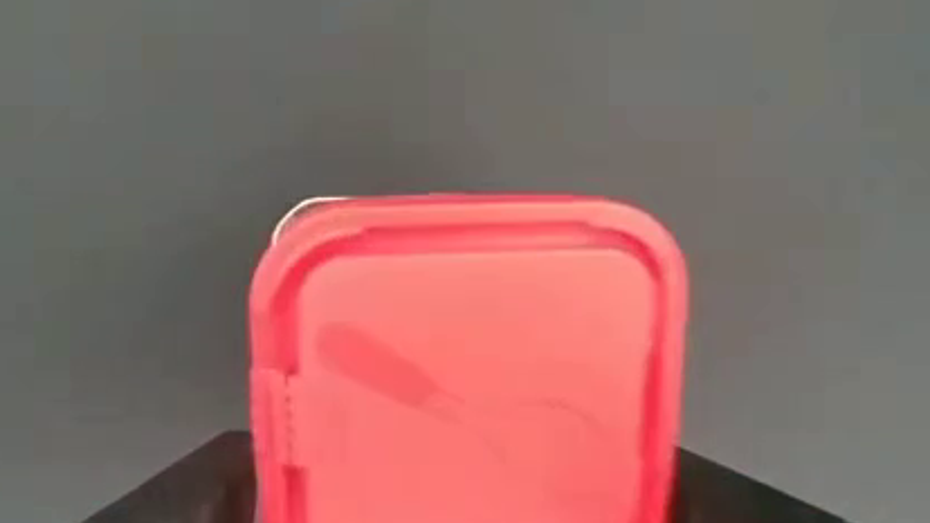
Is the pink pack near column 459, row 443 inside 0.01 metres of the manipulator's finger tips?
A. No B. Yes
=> A
